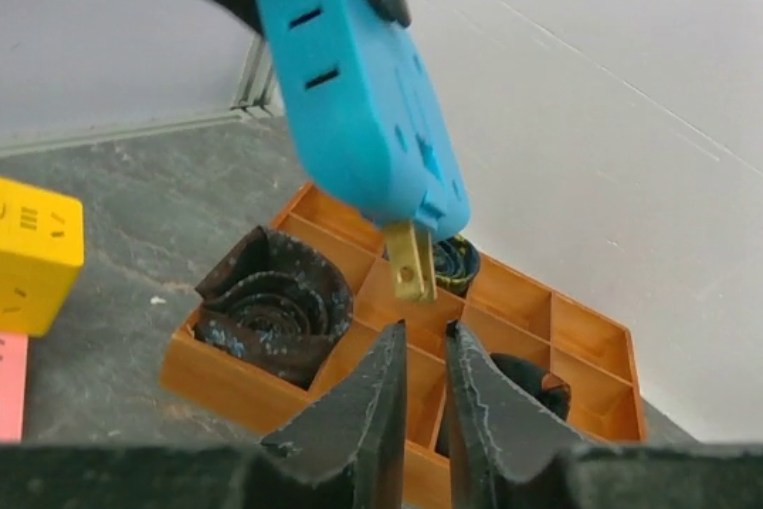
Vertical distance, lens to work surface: 13 inches
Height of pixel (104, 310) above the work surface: 0 inches
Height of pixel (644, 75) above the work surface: 10 inches
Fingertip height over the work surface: 9 inches
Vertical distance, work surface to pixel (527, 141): 5 inches
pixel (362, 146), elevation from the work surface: 11 inches
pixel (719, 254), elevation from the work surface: 6 inches
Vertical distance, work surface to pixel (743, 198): 8 inches
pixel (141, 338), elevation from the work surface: 0 inches
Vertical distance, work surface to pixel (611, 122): 8 inches
